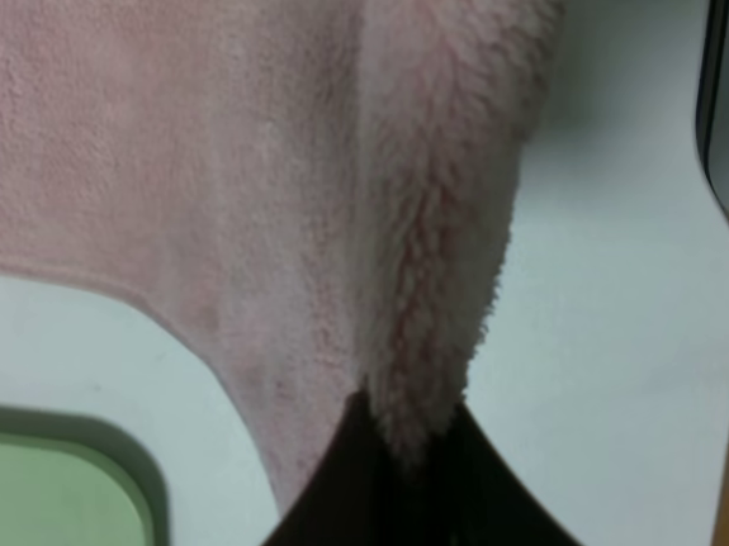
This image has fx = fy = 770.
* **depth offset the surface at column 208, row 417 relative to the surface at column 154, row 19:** 54 millimeters
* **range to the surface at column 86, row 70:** 230 millimeters
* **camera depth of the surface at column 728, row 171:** 215 millimeters
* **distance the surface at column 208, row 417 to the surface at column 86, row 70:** 123 millimeters
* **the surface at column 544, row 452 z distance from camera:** 259 millimeters
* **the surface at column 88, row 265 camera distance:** 254 millimeters
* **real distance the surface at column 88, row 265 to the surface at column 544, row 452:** 163 millimeters
